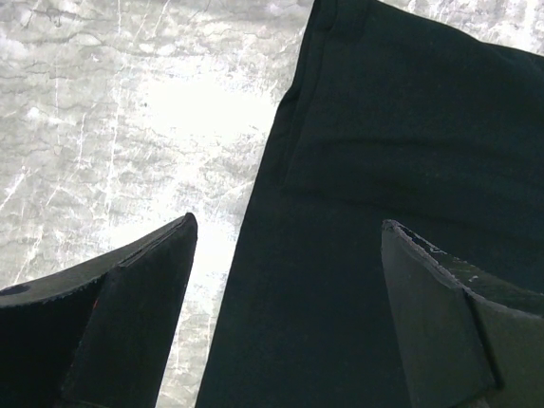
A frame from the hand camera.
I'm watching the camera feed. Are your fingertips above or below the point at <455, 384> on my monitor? In the photo, the fingertips are above the point at <455, 384>.
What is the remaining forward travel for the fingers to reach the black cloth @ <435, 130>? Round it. 12 centimeters forward.
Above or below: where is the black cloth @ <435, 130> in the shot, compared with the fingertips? In the shot, the black cloth @ <435, 130> is above the fingertips.
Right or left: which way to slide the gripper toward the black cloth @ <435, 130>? Right, as far as I can tell.
